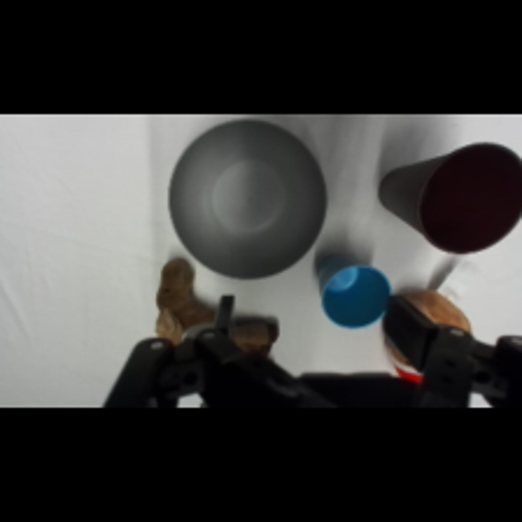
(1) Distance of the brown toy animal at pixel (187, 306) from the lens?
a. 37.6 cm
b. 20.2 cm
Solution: a
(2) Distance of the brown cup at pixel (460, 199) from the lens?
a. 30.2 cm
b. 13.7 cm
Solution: a
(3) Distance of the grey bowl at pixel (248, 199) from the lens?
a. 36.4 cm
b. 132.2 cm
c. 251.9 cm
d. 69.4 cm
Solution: a
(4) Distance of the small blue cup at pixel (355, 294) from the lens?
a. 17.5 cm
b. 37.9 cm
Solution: b
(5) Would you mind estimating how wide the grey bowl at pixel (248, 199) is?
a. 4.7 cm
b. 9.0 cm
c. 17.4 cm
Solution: c
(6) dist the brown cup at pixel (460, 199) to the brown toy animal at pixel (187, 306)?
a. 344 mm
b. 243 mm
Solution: a
